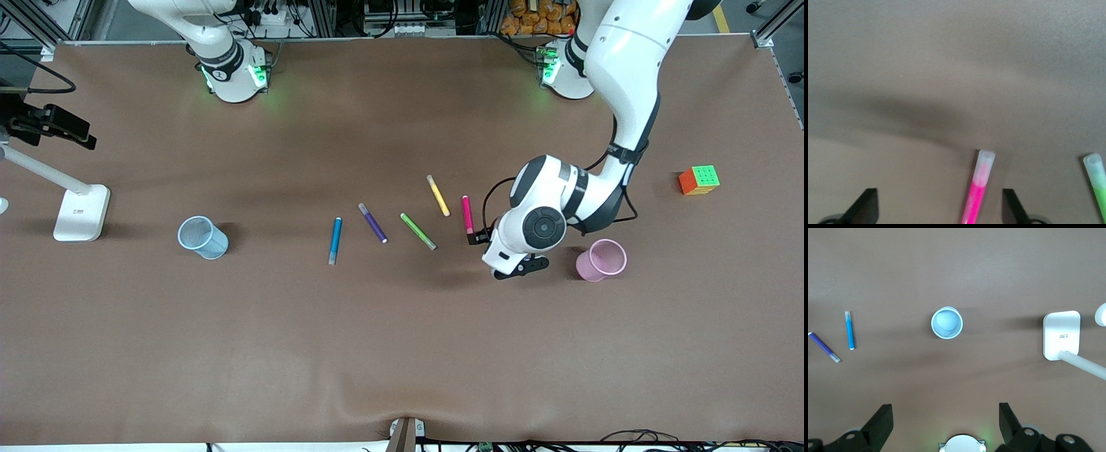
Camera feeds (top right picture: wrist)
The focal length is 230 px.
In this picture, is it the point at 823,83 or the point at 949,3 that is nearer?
the point at 949,3

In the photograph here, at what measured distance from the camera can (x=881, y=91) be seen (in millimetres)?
194

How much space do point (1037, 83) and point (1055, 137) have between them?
0.057 m

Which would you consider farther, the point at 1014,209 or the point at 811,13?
the point at 811,13

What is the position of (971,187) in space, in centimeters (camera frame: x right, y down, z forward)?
(1.5, 7.9, 23.4)

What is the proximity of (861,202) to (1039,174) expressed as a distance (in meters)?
0.171

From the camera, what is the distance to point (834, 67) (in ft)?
0.610

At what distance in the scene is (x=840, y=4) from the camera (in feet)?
0.543

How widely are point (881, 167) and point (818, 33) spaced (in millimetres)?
133

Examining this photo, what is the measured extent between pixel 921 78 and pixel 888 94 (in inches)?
1.28

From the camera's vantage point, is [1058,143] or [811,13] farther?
[1058,143]

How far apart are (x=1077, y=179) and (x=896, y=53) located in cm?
21.1

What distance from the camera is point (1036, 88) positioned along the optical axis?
0.189m

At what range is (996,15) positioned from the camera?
16.6cm

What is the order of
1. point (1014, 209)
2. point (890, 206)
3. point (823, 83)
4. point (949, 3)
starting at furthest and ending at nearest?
point (890, 206) > point (823, 83) > point (949, 3) > point (1014, 209)

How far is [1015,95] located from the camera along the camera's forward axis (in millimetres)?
192

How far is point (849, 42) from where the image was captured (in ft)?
0.581

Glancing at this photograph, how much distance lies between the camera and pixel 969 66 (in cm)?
18.3

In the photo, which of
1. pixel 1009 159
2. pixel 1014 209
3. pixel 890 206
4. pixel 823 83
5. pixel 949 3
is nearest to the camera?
pixel 1014 209

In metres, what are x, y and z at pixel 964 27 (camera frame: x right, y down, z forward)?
(0.005, -0.063, 0.170)

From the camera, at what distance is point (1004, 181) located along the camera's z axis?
0.764ft

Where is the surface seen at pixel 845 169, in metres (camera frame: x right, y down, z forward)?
(-0.116, 0.060, 0.233)

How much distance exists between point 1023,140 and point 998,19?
0.354ft
